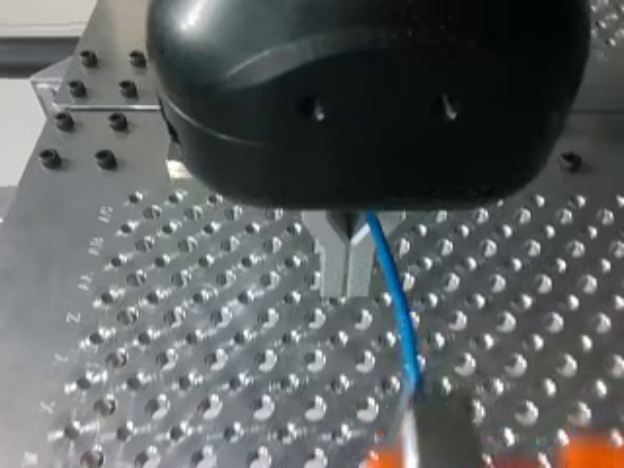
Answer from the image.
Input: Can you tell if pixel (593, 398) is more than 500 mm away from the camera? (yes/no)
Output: no
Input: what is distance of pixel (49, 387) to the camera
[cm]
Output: About 23.1 cm.
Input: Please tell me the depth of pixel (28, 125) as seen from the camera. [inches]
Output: Estimated at 15.8 in.
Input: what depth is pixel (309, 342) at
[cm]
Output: Approximately 24.4 cm.
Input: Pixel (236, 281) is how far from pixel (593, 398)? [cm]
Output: Best guess: 15.2 cm.
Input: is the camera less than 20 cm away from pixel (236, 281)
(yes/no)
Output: no
